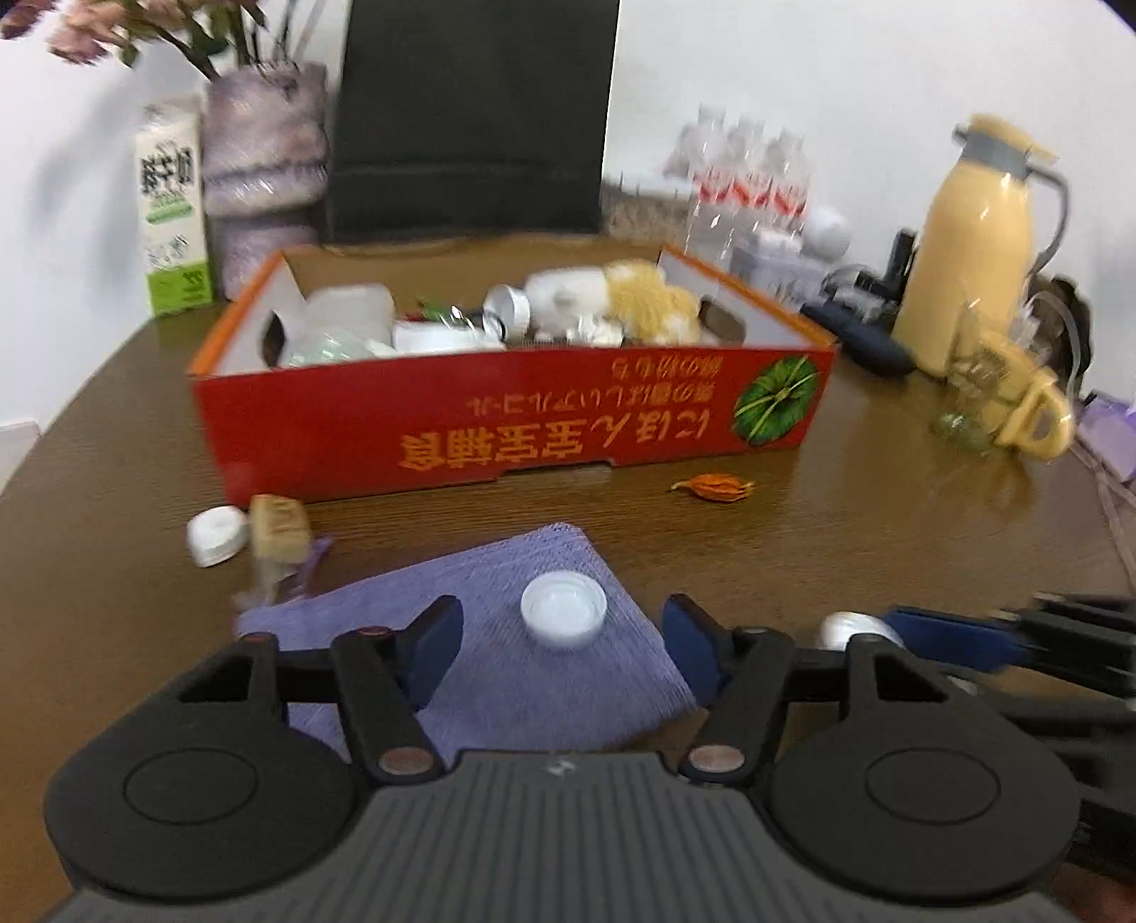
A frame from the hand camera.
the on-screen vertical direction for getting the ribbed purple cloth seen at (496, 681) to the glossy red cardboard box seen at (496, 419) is up
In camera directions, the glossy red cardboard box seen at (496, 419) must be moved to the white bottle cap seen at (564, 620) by 1.1 inches to the right, 2.8 inches down and 2.2 inches back.
